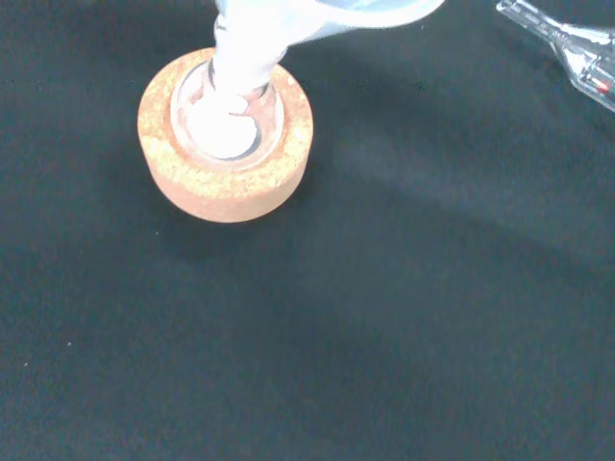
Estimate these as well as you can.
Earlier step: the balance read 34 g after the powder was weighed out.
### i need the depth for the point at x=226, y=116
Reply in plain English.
Roughly 24.9 cm.

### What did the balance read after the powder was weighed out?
34 g

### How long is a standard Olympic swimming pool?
50 metres

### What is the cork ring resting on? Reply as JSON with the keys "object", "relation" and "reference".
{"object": "cork ring", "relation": "on", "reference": "dark surface"}

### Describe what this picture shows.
A view from above of a tan cork ring with a clear round piece in its middle, a translucent whitish object above it, and a clear glassy item at the top right, all over a dark surface.

